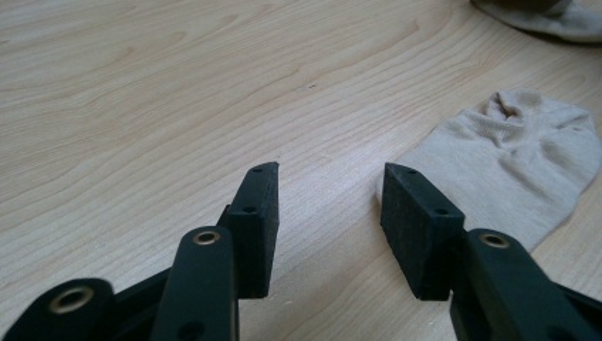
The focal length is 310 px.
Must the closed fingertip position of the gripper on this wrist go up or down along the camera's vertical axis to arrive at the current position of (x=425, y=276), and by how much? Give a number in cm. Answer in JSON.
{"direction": "down", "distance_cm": 1.9}

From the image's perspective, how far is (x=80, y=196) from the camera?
16.4 cm

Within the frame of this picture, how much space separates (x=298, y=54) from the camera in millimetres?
245

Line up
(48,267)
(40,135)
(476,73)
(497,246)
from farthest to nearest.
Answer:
(476,73), (40,135), (48,267), (497,246)

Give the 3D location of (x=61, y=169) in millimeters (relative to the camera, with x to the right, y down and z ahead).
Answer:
(-135, -1, 173)

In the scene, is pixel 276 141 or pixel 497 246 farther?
pixel 276 141

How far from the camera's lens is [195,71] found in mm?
227

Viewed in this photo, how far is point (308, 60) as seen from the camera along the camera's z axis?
0.242m

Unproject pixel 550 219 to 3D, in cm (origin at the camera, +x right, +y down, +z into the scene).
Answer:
(13.7, 2.7, 16.9)

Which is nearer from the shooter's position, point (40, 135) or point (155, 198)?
point (155, 198)

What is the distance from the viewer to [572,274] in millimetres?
151

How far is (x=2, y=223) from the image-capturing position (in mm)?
153

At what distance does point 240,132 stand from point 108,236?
0.300 ft

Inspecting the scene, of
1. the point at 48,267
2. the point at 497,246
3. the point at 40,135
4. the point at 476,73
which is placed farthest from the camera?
the point at 476,73

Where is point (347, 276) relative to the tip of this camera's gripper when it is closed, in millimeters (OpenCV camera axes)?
(12, 43, 33)

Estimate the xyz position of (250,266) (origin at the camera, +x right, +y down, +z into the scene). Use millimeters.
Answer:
(-13, 24, 77)

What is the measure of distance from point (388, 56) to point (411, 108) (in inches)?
2.41

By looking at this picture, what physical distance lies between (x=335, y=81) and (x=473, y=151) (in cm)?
10.5

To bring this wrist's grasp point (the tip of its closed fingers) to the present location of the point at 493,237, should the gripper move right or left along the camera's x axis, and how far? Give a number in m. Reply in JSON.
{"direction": "right", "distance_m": 0.034}

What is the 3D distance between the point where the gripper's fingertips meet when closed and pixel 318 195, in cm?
5.8

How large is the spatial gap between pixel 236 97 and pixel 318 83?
0.199 ft

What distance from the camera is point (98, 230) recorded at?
0.503 ft

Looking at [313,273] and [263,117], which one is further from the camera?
[263,117]

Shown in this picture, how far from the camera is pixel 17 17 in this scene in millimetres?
257

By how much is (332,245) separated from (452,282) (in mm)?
83

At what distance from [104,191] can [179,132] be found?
53 millimetres

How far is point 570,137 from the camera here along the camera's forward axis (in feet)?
0.674
